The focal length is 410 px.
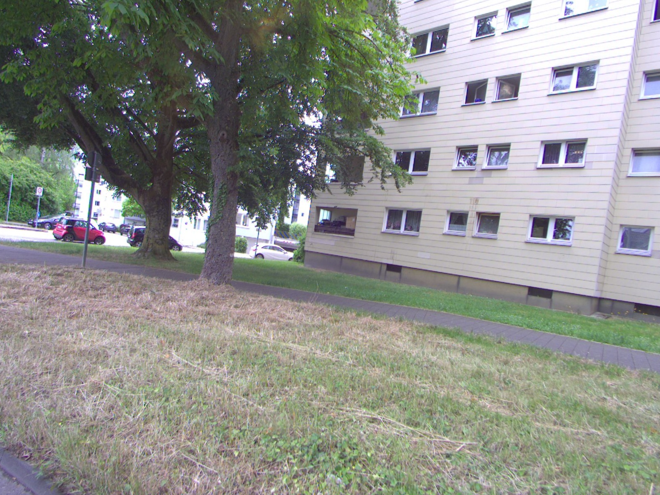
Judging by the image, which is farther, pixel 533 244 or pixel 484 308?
pixel 533 244

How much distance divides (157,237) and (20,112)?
667 centimetres

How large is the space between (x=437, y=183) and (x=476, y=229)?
2.61 metres

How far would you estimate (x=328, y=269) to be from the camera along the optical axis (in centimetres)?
2147

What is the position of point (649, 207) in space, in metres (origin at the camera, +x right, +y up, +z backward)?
(10.93, 1.32, -14.56)

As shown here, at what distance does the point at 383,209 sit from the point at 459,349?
46.5 ft

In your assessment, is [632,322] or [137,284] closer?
[137,284]

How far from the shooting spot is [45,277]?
7.33m

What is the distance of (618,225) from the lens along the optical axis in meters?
15.1

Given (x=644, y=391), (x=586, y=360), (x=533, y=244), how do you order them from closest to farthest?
(x=644, y=391), (x=586, y=360), (x=533, y=244)

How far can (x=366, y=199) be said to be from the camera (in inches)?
799

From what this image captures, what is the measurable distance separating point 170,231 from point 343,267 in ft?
28.9

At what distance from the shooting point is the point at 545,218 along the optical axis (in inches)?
612

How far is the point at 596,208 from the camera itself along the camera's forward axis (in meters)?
14.2

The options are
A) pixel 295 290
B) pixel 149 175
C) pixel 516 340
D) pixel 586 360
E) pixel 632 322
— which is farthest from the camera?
pixel 149 175

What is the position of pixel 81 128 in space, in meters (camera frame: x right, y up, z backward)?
(-8.24, 3.80, -13.20)

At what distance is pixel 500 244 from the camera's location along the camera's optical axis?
1607 centimetres

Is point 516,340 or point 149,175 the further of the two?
point 149,175

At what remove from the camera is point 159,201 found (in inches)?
600

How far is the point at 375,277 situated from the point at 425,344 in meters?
13.7

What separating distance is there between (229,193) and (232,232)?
0.74 metres

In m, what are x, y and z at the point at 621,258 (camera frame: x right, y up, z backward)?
(10.28, -0.39, -14.89)

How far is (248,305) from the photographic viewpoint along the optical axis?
6.75m
